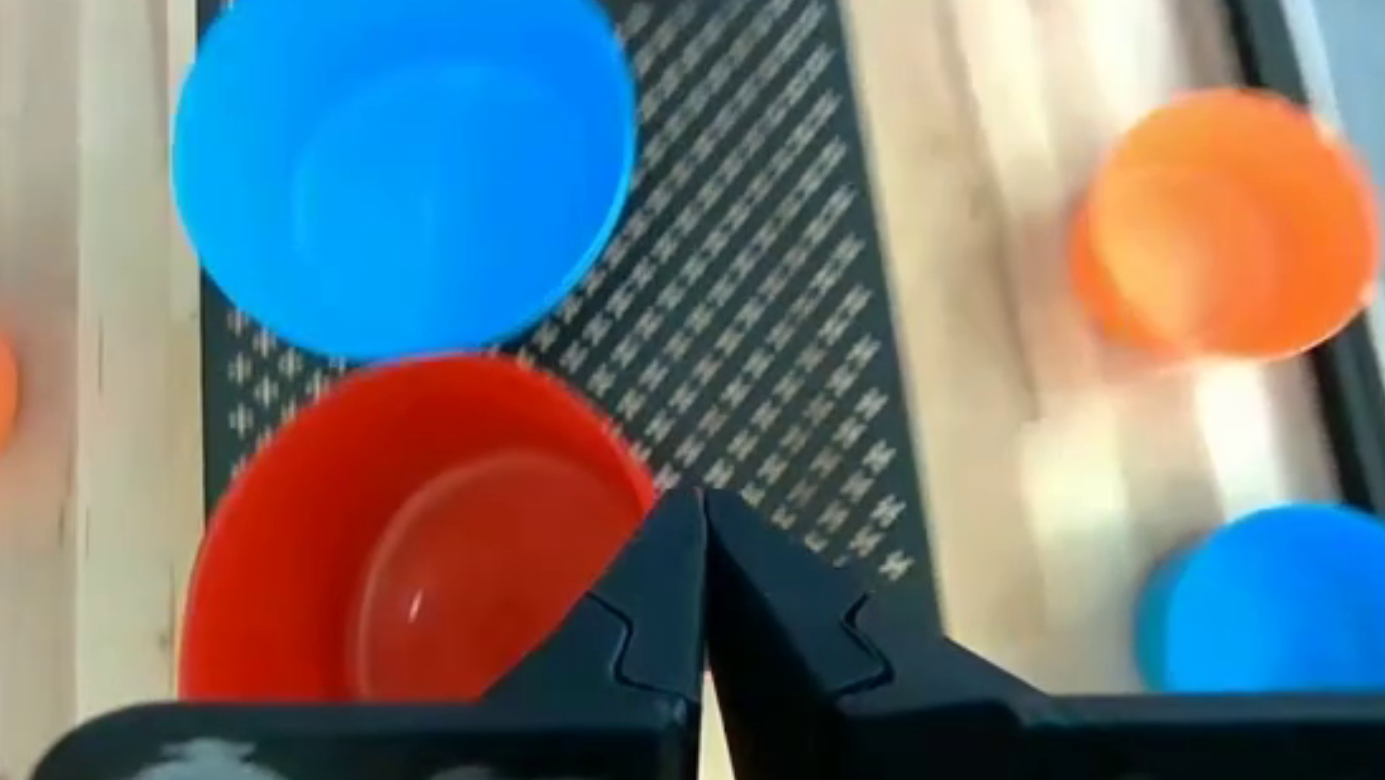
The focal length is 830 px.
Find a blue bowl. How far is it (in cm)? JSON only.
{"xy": [403, 155], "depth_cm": 25.2}
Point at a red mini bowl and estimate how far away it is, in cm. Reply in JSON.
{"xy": [431, 512], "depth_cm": 23.4}
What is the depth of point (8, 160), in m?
0.416
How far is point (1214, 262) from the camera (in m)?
0.387
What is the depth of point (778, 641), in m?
0.073
